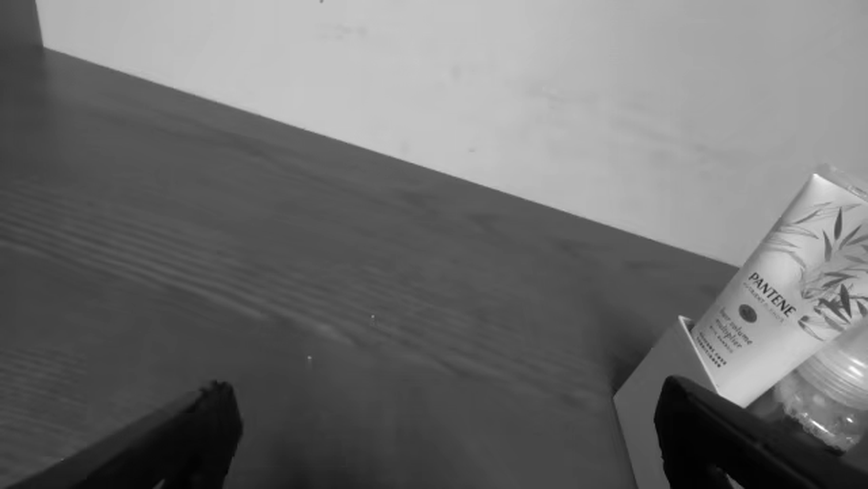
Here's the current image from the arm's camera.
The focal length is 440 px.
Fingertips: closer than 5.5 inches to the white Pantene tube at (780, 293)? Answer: No.
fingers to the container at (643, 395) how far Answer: 10.8 inches.
